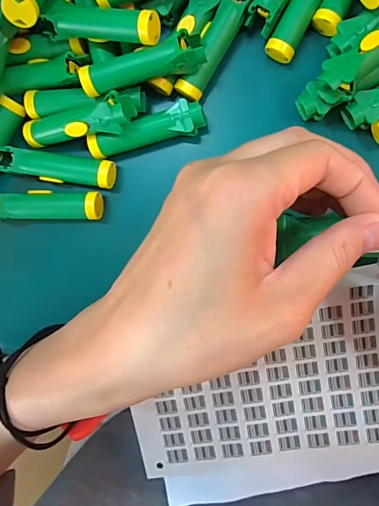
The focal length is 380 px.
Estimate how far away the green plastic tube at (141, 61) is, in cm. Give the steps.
Opposite edges: (79, 78), (203, 48)
Real size: about 8.3 cm
Apparent size = sqrt((203 - 79)^2 + (78 - 48)^2) = 128 px
Distance = focal length * real size / apparent size = 380 * 8.3 / 128 = 24.6 cm
